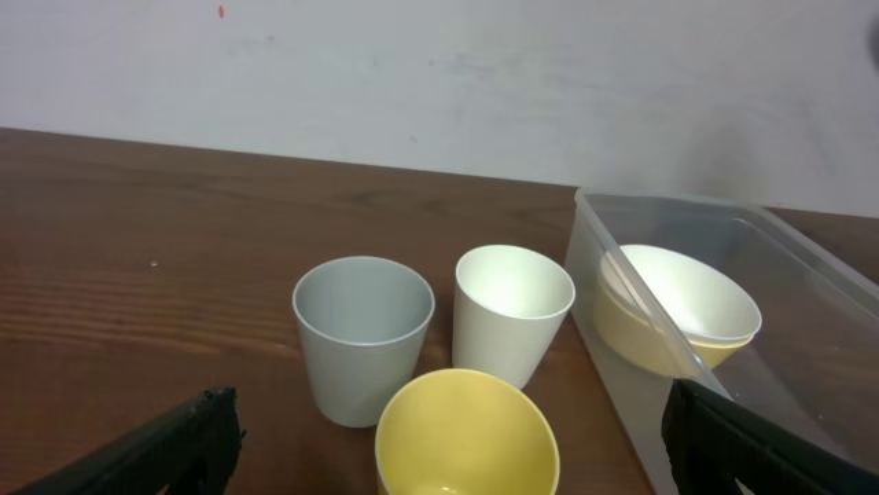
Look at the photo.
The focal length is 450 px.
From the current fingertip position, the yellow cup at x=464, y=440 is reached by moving 1.2 cm to the right, 11.5 cm down and 9.0 cm forward.
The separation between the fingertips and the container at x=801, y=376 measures 38.0 cm.
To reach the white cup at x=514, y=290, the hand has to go right.
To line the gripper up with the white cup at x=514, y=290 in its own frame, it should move 5.1 cm to the right and 9.7 cm down.
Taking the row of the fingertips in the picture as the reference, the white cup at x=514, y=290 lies above it.
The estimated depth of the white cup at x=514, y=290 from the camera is 32.2 cm.
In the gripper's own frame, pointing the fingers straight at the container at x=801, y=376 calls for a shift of 27.9 cm to the right and 16.8 cm down.
